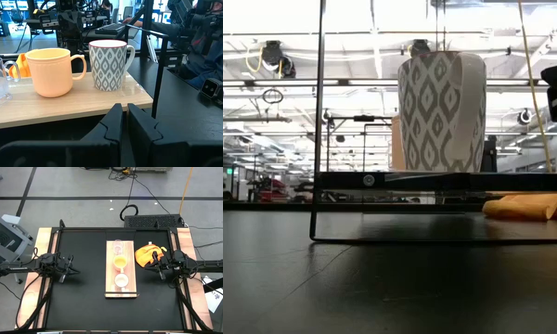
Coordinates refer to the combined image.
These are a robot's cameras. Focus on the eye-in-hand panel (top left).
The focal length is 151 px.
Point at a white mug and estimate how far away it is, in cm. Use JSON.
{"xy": [109, 64], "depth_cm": 31.5}
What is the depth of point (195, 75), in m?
0.791
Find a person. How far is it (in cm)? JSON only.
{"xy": [221, 51], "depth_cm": 64.6}
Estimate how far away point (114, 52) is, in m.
0.304
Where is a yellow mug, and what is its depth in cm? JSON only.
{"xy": [51, 70], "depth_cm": 28.9}
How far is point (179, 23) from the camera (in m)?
0.849
